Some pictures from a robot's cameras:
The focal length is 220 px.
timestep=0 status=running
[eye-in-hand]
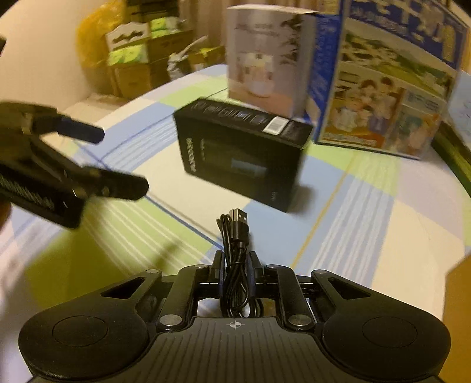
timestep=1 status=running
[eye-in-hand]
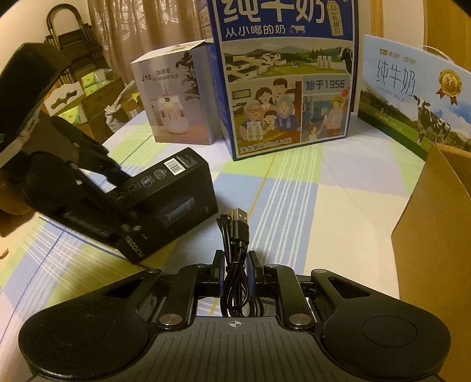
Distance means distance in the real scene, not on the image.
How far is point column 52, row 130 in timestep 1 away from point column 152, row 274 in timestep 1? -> ~16.8cm.
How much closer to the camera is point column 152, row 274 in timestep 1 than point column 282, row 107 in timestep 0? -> 24.3cm.
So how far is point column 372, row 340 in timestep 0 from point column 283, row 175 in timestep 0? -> ~15.1cm.
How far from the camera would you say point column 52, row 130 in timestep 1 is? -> ~13.8cm.
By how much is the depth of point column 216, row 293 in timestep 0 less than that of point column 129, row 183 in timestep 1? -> 11.7cm.
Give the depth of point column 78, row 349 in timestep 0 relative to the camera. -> ~3.6cm.
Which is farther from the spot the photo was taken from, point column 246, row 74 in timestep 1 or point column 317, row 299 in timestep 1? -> Point column 246, row 74 in timestep 1.
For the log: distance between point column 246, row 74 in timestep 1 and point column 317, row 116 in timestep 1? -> ~14.0cm.
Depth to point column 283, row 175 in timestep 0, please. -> ~18.1cm.
